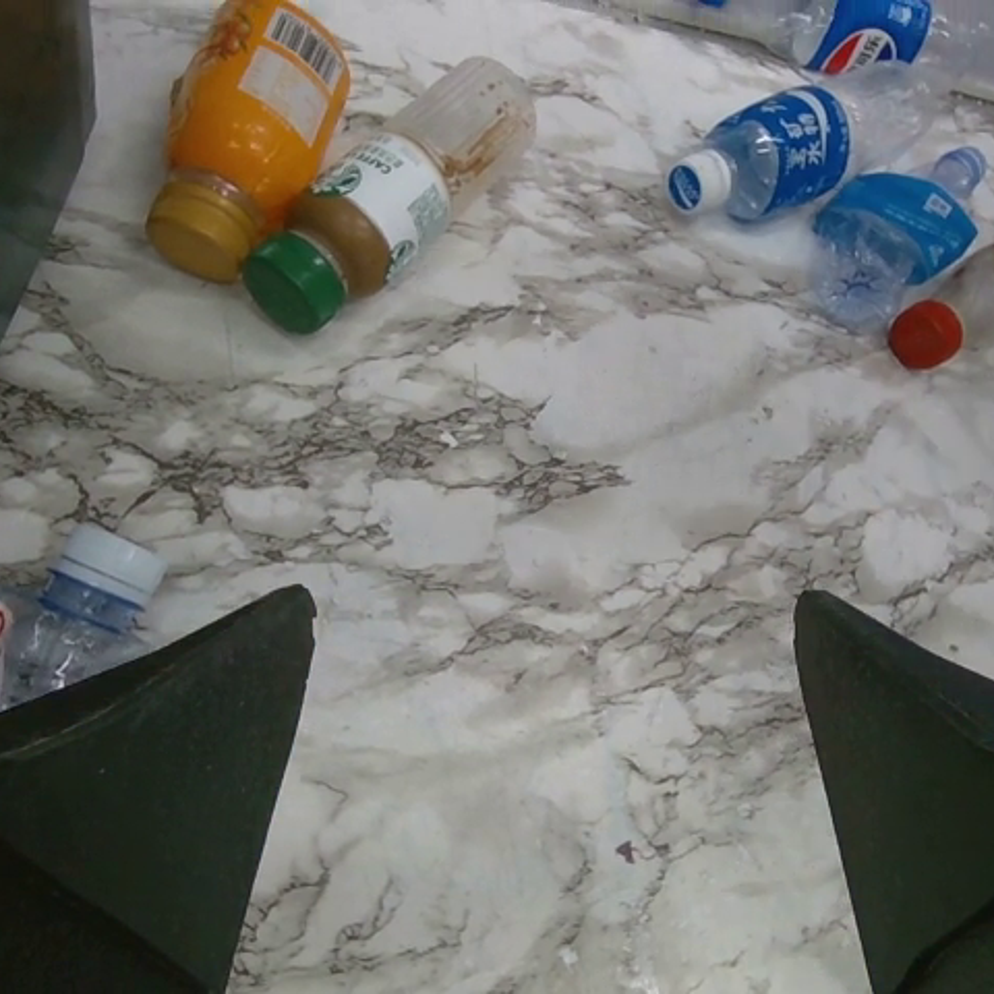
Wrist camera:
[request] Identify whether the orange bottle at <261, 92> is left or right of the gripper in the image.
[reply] My answer: left.
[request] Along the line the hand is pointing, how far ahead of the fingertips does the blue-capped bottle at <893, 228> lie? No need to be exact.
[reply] 356 mm forward.
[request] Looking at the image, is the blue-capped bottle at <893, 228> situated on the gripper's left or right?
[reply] Right for the blue-capped bottle at <893, 228>.
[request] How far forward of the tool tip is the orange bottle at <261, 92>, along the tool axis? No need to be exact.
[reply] Roughly 263 mm ahead of the tips.
